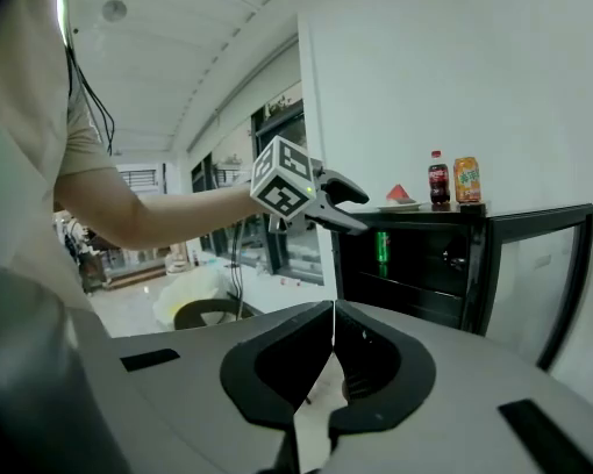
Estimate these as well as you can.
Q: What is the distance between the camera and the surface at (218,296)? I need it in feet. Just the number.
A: 6
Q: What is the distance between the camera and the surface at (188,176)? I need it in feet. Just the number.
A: 11
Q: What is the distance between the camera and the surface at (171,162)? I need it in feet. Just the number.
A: 11
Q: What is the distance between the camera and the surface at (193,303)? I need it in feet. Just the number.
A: 3
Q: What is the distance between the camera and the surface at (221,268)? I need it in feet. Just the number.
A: 7
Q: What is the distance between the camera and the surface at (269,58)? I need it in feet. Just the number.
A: 4
